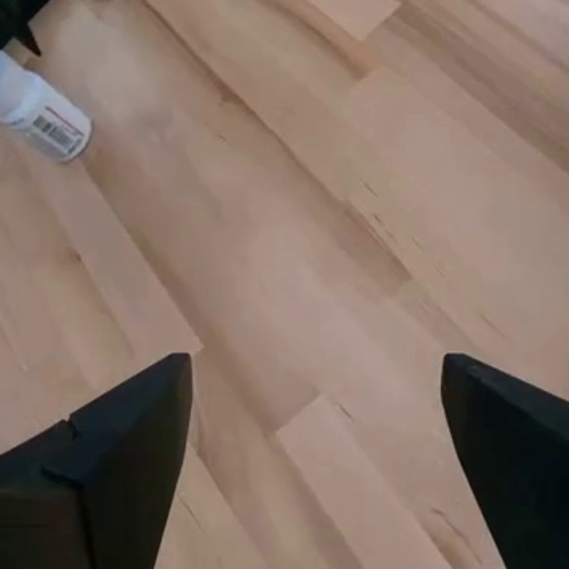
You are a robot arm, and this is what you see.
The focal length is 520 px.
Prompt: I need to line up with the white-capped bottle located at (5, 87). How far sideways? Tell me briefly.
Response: About 209 mm left, I think.

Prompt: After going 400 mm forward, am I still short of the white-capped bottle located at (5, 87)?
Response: No

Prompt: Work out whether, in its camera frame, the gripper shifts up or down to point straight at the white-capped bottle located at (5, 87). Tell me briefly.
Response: Should be up.

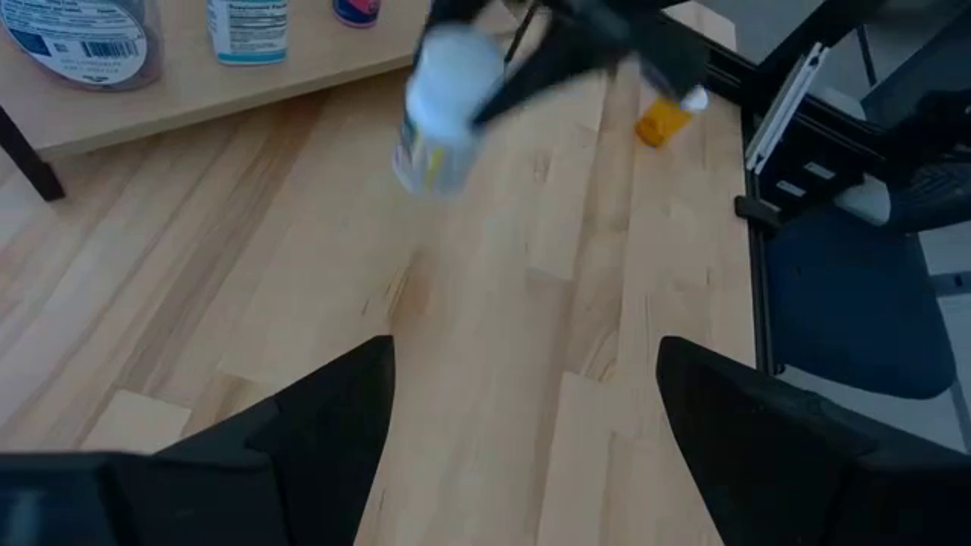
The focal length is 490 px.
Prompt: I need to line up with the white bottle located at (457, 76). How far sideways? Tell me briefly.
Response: About 26 mm left, I think.

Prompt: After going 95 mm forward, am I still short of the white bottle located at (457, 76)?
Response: Yes

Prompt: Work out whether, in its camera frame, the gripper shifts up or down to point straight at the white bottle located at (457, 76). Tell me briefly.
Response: Should be up.

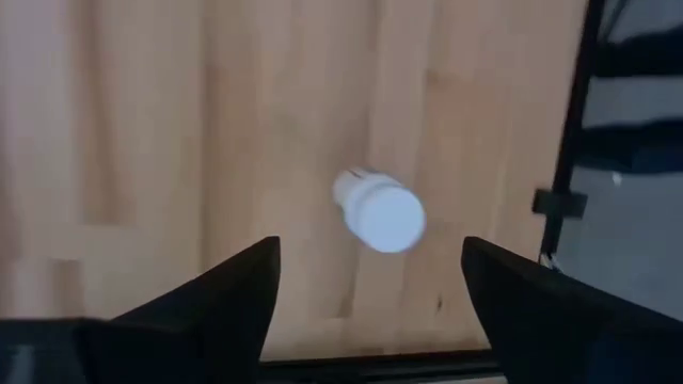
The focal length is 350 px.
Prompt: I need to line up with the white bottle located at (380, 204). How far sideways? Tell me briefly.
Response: About 12 mm right, I think.

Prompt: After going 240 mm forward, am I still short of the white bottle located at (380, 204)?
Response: No

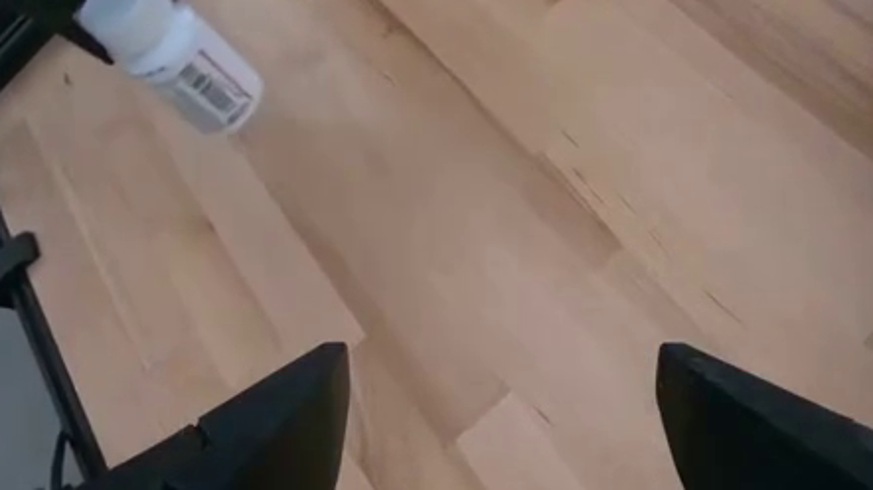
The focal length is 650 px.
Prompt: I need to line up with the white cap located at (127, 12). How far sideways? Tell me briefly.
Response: About 172 mm left, I think.

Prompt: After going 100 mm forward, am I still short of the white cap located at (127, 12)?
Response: Yes

